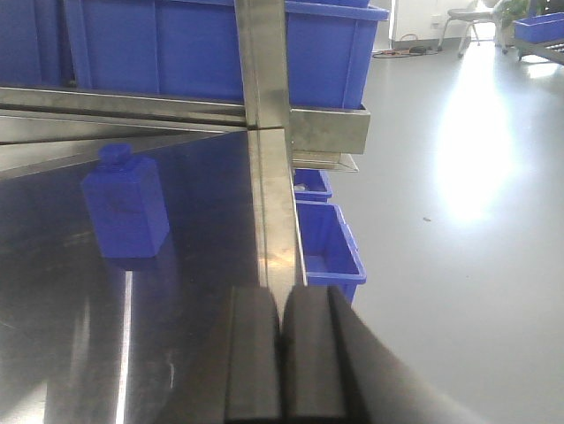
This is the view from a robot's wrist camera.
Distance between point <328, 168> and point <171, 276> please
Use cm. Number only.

44.0

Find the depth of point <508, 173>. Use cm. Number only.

205.9

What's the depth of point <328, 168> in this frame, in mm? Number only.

719

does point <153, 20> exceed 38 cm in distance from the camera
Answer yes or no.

yes

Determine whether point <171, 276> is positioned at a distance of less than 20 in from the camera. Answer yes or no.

yes

